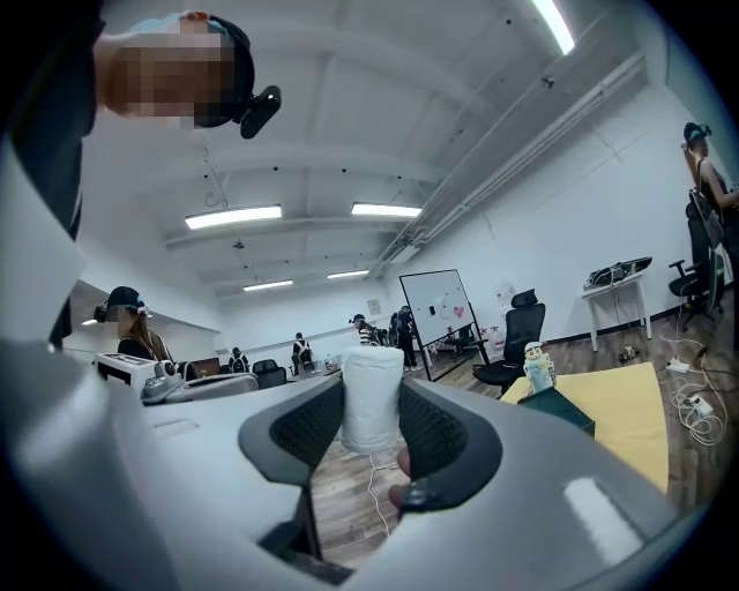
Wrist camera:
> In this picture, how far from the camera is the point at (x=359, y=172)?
253.5 cm
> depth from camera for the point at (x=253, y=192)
219.3 cm
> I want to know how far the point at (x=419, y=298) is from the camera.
205.1 cm
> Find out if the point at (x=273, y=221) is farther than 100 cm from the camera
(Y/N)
Y
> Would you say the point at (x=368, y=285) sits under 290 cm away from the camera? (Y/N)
N
